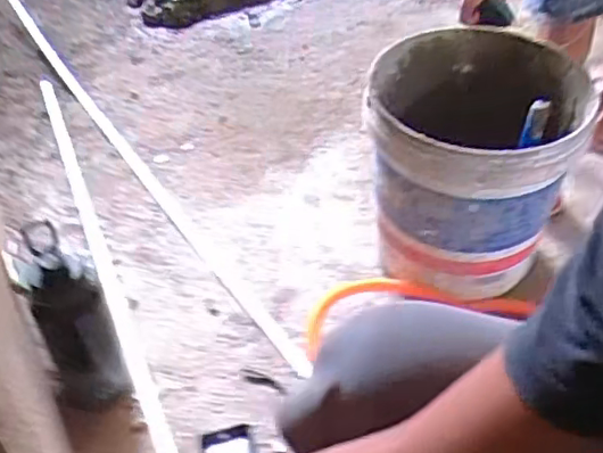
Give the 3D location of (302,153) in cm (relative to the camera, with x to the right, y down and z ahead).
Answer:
(0.1, -14.4, 134.2)

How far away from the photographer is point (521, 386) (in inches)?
12.44

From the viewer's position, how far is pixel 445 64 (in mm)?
992

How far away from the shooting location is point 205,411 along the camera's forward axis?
92.9 centimetres

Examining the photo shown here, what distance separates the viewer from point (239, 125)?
138.0cm

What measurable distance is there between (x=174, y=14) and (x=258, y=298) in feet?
3.178

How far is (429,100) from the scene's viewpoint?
3.329ft

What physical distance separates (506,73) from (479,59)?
4.9cm

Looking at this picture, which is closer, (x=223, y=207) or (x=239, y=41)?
(x=223, y=207)

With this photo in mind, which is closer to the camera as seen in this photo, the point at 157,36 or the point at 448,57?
the point at 448,57

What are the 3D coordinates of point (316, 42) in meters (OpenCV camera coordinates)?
(0.035, -0.421, 1.574)

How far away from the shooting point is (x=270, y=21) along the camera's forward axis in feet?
5.484

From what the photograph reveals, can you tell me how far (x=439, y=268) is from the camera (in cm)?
99.4

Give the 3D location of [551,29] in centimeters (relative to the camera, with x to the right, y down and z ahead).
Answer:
(33.5, -26.5, 91.9)

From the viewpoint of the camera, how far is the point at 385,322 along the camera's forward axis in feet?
1.507

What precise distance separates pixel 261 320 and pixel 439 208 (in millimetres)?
330

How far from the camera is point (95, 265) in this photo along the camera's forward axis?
1.118 metres

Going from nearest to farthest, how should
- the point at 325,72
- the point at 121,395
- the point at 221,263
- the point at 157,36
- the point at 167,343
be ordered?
the point at 121,395 → the point at 167,343 → the point at 221,263 → the point at 325,72 → the point at 157,36

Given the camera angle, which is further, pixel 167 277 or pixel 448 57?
pixel 167 277

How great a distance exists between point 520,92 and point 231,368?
1.959 ft

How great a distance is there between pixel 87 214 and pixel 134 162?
0.158 metres

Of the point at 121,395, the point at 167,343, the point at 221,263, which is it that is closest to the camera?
the point at 121,395

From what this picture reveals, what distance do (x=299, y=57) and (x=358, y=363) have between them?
3.869 ft
